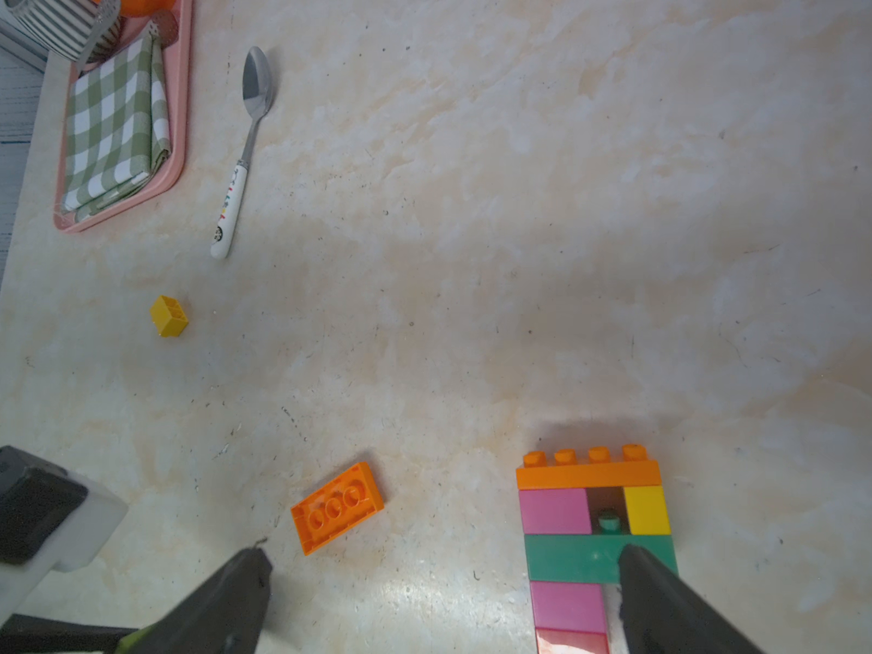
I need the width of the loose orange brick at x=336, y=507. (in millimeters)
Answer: 31 mm.
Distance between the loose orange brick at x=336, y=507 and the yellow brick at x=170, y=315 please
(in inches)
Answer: 9 in.
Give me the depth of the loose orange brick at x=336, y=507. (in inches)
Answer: 10 in.
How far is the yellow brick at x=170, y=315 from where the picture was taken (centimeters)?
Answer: 33 cm.
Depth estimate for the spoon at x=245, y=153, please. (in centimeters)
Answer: 33 cm.
